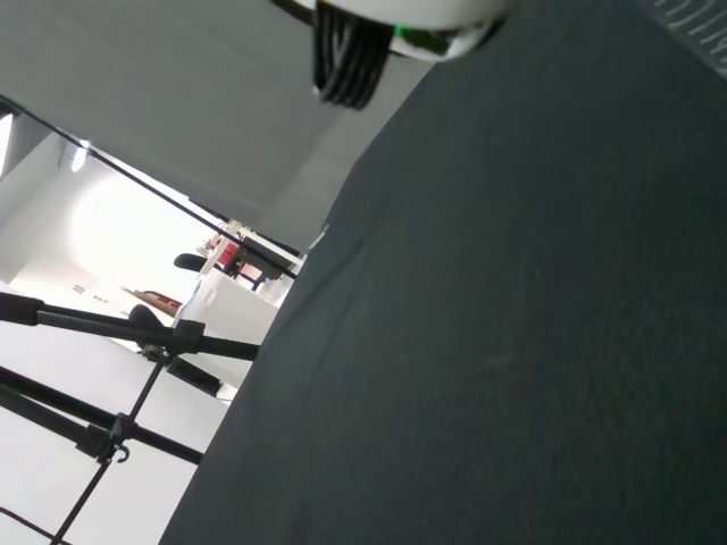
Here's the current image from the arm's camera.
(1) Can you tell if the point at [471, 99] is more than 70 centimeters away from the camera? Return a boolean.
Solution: false
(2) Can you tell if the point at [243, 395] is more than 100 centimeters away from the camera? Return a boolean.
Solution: false
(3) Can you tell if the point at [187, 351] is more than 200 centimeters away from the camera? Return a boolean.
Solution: false
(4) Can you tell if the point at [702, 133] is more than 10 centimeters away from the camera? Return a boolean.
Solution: true
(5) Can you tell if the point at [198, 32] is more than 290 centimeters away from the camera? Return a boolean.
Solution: false
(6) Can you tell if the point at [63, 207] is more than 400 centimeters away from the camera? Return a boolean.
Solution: true
